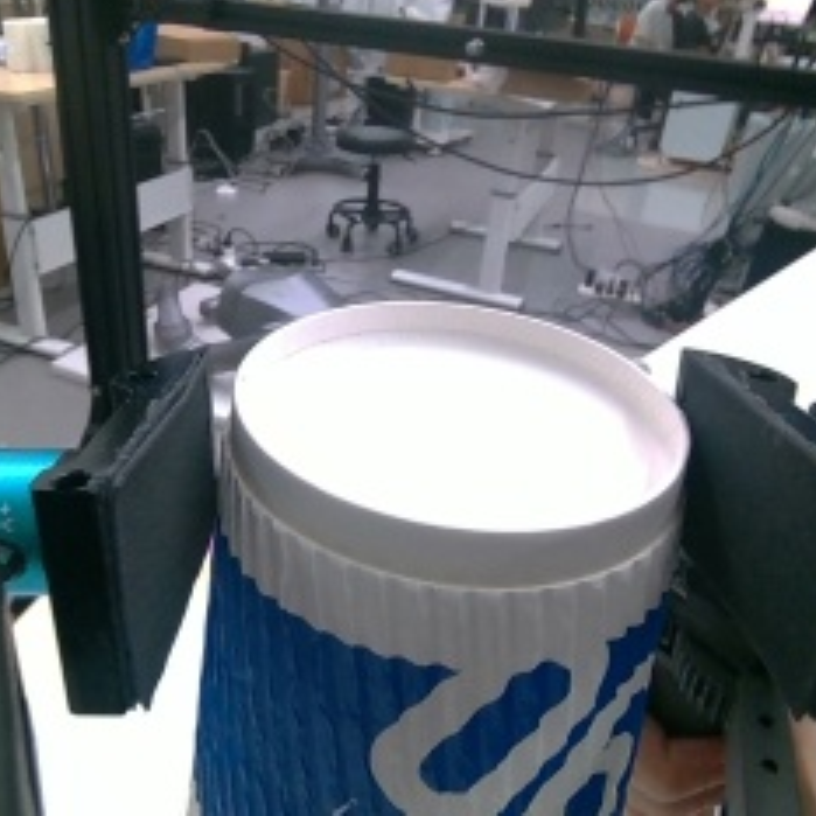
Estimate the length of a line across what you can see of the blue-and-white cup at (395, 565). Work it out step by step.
Real span ≈ 5.4 cm
Opposite edges: (217, 548), (663, 592)
Apparent span = √((663 - 217)² + (592 - 548)²) = 448 px
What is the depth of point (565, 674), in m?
0.08
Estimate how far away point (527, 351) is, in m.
0.12
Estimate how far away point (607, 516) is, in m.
0.08
